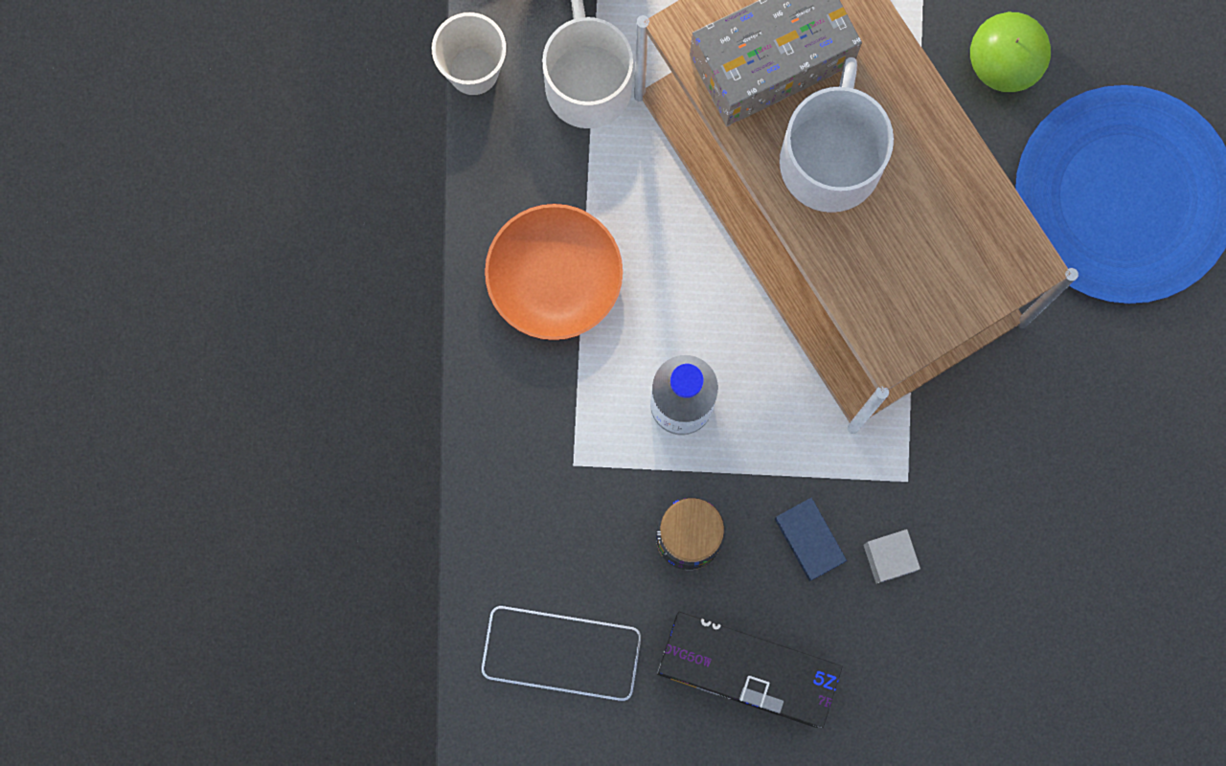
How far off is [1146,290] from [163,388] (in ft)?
4.206

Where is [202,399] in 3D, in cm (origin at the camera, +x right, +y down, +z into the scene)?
(-51.7, 2.1, 298.5)

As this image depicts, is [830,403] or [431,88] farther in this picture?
[431,88]

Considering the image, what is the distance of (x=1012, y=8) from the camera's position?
7.790ft

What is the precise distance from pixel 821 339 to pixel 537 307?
0.279 metres

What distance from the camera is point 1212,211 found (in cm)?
233.2

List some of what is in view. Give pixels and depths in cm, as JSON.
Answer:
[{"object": "mug", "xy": [587, 71], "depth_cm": 236.0}, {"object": "cup", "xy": [469, 52], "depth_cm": 236.3}]

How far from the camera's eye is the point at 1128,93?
2344 mm

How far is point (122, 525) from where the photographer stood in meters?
2.962

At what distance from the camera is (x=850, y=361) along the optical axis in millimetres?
2305

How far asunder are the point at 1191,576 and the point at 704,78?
69.4cm

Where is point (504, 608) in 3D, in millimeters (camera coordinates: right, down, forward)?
(-105, 217, 2281)

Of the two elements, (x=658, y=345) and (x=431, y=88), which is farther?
(x=431, y=88)

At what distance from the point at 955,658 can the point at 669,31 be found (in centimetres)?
66.6

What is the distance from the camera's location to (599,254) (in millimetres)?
2326

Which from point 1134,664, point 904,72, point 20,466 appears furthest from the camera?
point 20,466

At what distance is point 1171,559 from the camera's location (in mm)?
2296

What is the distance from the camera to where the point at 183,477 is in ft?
9.747
